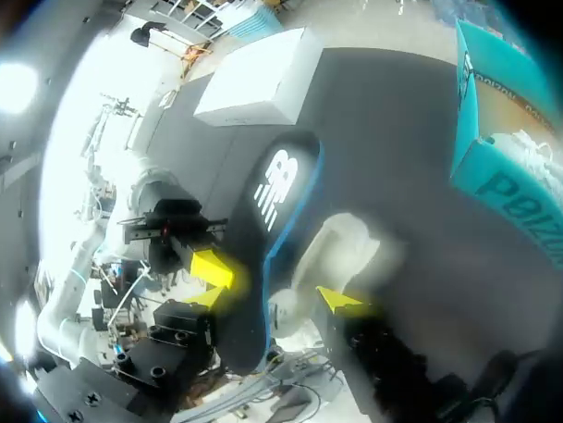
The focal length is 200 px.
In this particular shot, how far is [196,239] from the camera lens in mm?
184

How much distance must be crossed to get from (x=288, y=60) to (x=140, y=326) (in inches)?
206.08

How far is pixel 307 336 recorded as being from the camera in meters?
0.275

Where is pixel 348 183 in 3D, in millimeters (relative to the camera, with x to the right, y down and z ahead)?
(126, -52, 348)

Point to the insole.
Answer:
(273, 191)

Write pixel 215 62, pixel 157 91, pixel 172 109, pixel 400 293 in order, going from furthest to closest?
pixel 157 91, pixel 215 62, pixel 172 109, pixel 400 293

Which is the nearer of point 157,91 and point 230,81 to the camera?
point 230,81

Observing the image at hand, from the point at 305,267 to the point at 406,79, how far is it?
0.441 m

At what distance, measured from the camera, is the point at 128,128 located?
2.814 m

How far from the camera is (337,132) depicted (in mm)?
373

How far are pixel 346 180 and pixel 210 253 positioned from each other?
11.01 inches

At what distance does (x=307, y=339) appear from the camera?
0.914ft

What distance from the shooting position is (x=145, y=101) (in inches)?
115.16

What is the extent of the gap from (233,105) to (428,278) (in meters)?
0.556

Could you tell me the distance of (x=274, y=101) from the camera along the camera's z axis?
1.201ft

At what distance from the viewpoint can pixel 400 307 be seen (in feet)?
0.844

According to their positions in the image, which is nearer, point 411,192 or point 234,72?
point 411,192

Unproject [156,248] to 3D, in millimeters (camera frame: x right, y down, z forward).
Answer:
(-151, 44, 200)
